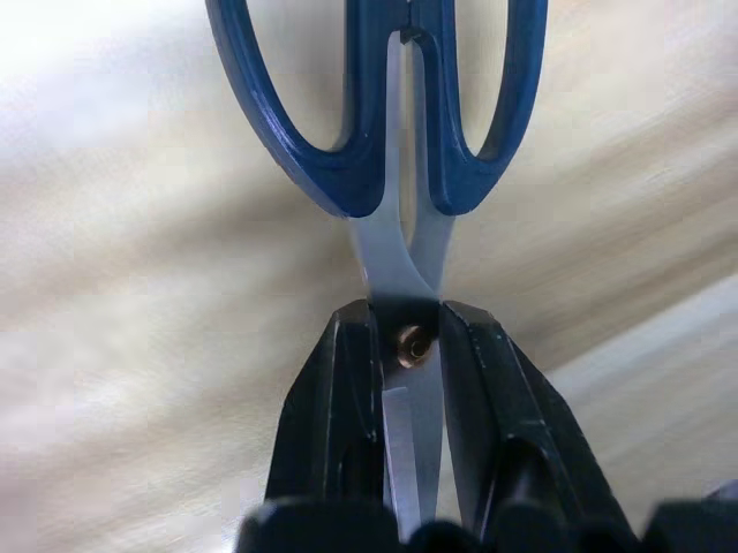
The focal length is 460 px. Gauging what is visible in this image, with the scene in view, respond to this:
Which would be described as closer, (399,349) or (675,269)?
(399,349)

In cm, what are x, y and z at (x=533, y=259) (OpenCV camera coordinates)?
(5.6, -0.6, 15.4)

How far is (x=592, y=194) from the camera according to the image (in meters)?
0.159

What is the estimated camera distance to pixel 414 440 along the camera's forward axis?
0.103 meters

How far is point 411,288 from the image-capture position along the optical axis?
96 millimetres

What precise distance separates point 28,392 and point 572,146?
19.5cm

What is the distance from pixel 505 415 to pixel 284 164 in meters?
0.056

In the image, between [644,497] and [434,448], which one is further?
[644,497]

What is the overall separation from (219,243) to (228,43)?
0.077 m

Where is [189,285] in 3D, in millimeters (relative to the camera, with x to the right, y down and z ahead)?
(-55, 2, 139)

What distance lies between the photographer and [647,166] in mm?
163

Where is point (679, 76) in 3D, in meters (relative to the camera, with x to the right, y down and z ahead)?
(0.117, -0.076, 0.169)

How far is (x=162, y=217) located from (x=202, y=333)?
3.8 cm

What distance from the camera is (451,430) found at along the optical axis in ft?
0.290

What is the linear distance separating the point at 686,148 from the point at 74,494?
23.5 cm

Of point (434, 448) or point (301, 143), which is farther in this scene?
point (434, 448)

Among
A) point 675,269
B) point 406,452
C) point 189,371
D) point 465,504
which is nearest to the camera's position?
point 465,504

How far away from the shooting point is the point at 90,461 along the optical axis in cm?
13.5

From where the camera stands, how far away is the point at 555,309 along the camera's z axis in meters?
0.153

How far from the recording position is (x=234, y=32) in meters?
0.071

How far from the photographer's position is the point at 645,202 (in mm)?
161

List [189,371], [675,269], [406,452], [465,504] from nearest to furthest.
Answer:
[465,504] → [406,452] → [189,371] → [675,269]

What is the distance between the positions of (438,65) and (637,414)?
13.3cm
